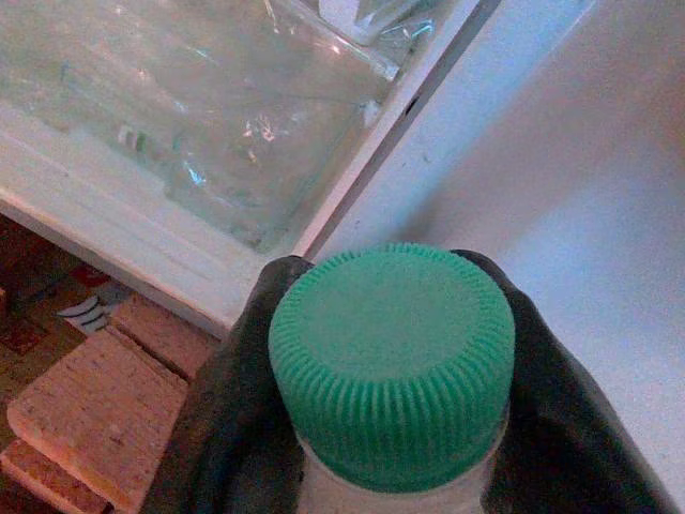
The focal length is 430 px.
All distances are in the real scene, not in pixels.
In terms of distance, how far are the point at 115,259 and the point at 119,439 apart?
134 mm

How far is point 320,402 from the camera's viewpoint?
2.14 inches

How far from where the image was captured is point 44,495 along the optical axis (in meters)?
0.33

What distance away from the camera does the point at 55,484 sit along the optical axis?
1.067 ft

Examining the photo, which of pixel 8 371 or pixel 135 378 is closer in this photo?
pixel 135 378

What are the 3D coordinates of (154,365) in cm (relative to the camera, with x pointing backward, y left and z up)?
(-34.6, 15.1, -9.0)

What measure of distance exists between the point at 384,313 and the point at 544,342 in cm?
2.3

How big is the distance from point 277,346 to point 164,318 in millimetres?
344

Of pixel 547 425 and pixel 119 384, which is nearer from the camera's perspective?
pixel 547 425

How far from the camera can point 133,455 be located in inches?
11.97

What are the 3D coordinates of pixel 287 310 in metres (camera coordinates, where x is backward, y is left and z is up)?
(-0.064, 0.008, -0.008)

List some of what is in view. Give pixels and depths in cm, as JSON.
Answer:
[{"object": "green-capped bottle", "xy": [393, 359], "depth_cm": 5.6}]

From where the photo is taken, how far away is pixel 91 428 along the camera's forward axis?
0.30m

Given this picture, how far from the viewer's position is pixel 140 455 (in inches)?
12.05

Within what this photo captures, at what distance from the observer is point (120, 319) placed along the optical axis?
355mm

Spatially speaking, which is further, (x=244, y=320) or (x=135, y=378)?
(x=135, y=378)

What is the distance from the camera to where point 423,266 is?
0.226 ft

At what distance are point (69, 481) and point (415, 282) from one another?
37.4 centimetres
